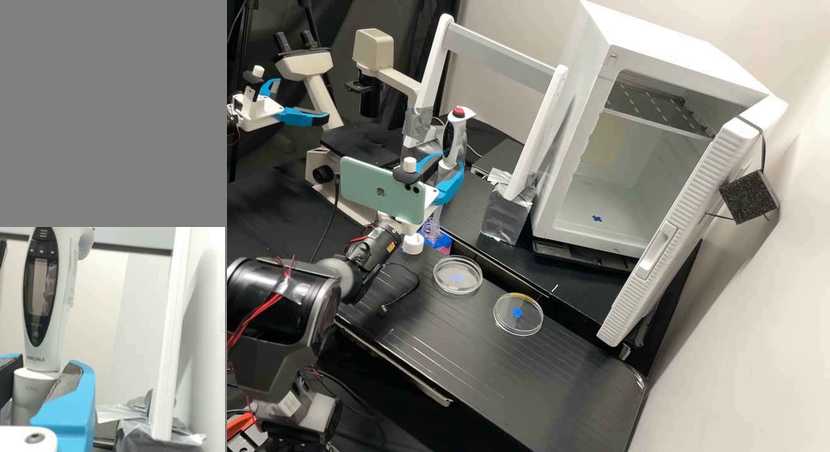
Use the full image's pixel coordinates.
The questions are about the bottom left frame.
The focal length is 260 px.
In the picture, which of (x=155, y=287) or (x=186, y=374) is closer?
(x=186, y=374)

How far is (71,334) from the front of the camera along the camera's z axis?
1139 millimetres

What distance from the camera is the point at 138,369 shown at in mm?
463

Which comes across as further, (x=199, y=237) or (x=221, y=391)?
(x=199, y=237)

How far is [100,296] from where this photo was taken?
44.10 inches

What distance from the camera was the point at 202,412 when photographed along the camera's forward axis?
0.33 metres

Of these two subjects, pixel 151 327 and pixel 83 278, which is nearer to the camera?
pixel 151 327

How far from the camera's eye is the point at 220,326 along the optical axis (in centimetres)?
31.8

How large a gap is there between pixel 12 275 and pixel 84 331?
0.41 metres

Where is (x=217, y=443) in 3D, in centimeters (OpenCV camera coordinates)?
(12.4, 12.3, 30.2)

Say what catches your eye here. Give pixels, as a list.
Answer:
- pipette (63, 314)
- screen (41, 285)

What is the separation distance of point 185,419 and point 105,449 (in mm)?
203

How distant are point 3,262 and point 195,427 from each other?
1.12 metres

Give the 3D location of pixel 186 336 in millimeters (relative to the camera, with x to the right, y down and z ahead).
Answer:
(108, -4, 374)

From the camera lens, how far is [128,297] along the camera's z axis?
0.58 m

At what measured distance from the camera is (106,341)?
1.11 metres

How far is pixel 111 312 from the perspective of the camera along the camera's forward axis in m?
1.11

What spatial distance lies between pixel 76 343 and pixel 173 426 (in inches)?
33.46
